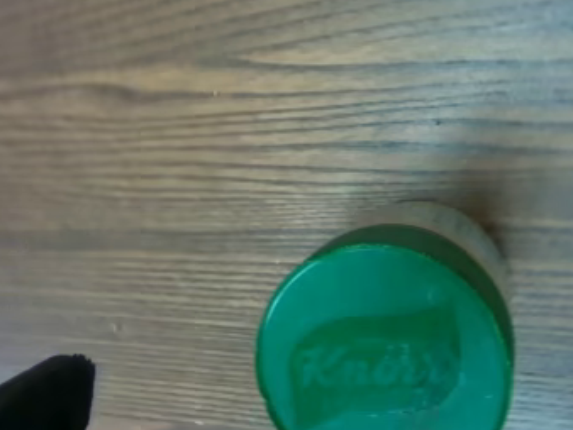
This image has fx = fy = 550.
how far is the green-labelled jar near 385,329 away from the gripper tips
Report lengths in centimetres.
Answer:
3.6 cm
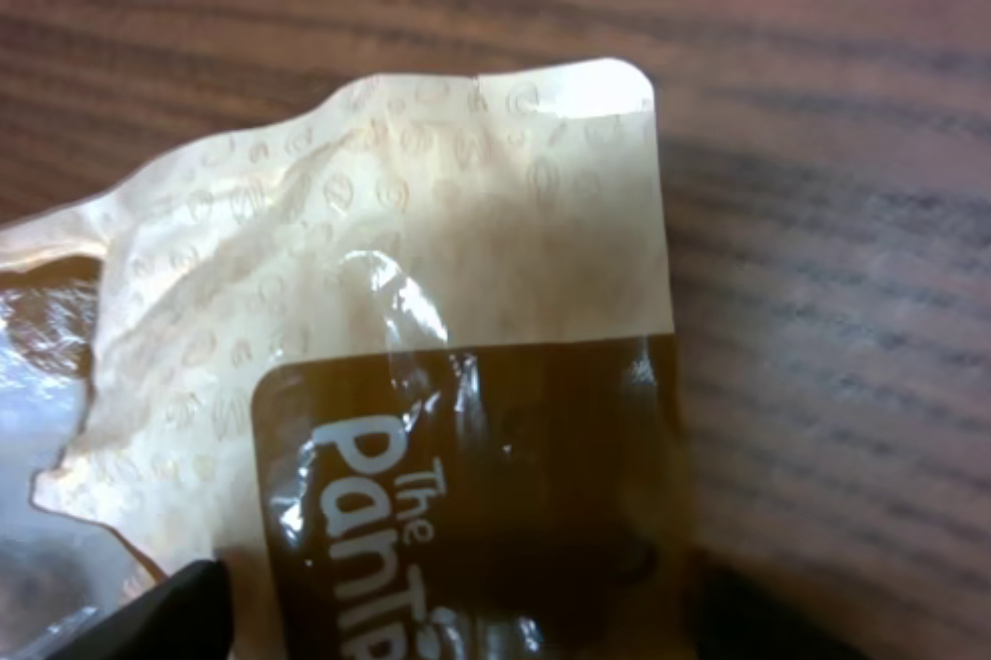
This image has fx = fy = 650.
how far is the packet near 380,428 away from the gripper tips
Report lengths in centimetres.
Answer:
2.8 cm
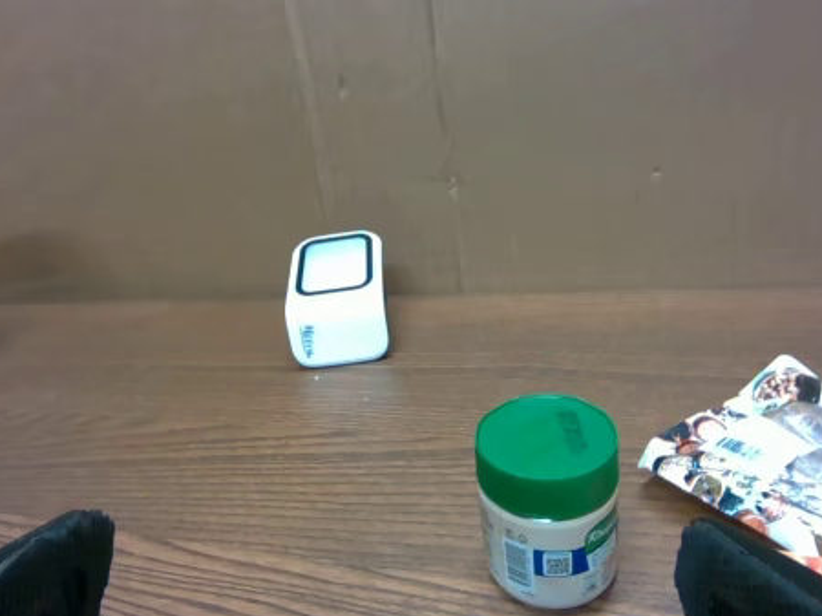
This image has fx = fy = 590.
how far is the jar near 545,437 away from the gripper tips
Report lengths in centimetres.
Answer:
19.2 cm
